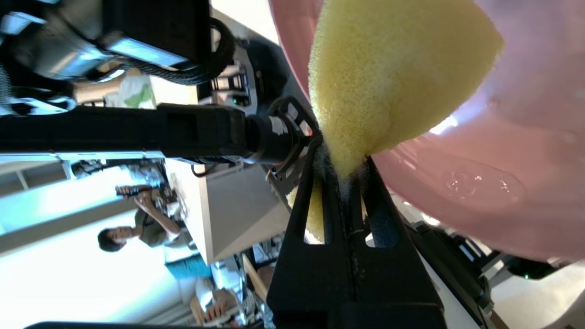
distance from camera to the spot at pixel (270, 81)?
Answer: ~225.3 cm
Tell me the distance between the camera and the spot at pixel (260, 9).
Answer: ~57.2 cm
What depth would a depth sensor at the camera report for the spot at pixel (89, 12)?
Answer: ~16.9 cm
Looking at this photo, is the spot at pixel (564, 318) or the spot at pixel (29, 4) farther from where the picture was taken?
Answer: The spot at pixel (564, 318)
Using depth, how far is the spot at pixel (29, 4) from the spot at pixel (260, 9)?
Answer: ~44.5 cm
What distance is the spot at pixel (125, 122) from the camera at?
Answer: ~42.7 cm
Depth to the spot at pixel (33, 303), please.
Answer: ~332.7 cm
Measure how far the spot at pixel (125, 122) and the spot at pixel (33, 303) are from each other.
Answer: ~399.3 cm
